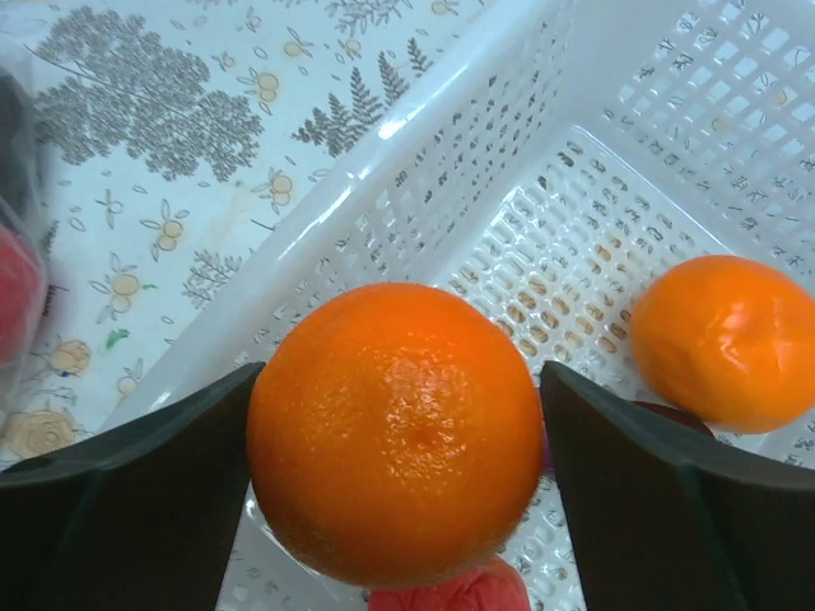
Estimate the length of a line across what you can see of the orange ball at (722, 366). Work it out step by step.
Actual span ≈ 7.7 cm
Edge pixels: (722, 256), (722, 427)
Span in the image = 427 - 256 = 171 px
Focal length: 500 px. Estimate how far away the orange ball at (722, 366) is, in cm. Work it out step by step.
Depth = focal length · actual span / span in the image = 500 · 7.7 / 171 = 22.5 cm
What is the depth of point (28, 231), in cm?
24.1
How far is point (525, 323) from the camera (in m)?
0.260
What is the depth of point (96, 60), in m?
0.267
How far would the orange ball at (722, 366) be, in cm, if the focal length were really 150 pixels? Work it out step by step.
Depth = focal length · actual span / span in the image = 150 · 7.7 / 171 = 6.8 cm
